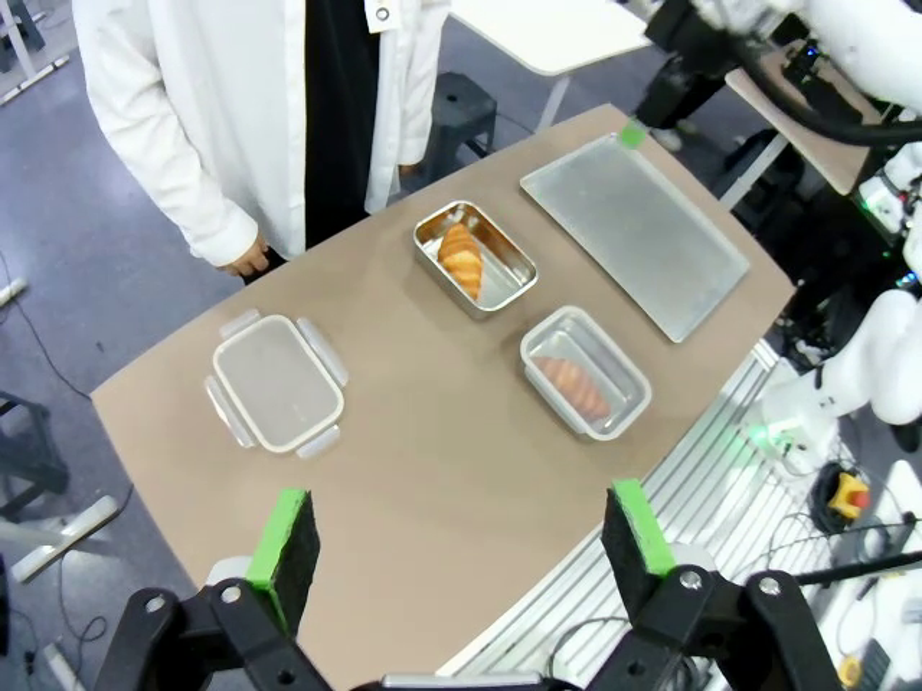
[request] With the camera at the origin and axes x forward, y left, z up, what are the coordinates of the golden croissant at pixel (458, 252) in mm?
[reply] (778, 3, 152)
